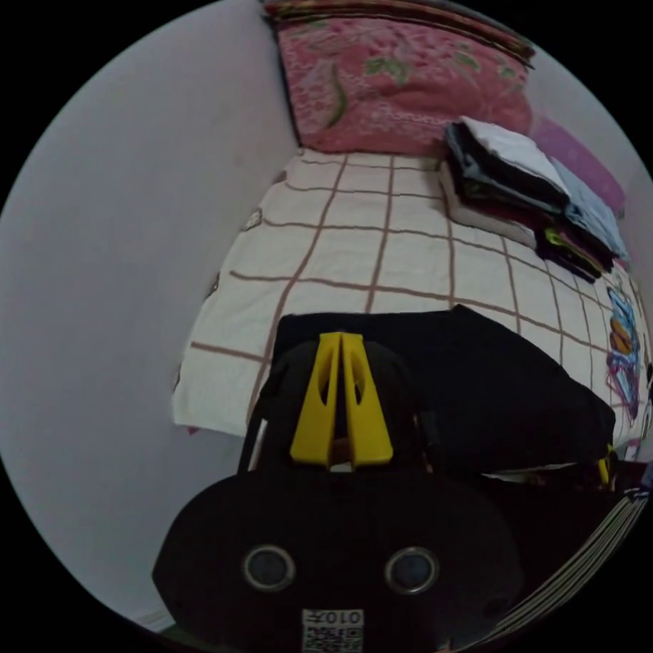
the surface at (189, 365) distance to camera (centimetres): 51
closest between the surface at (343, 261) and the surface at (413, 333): surface at (413, 333)
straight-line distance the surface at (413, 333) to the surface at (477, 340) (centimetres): 17
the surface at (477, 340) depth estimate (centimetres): 41
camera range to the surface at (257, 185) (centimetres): 67
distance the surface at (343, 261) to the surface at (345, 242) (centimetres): 9
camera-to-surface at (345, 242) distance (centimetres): 63
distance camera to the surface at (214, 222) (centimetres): 54
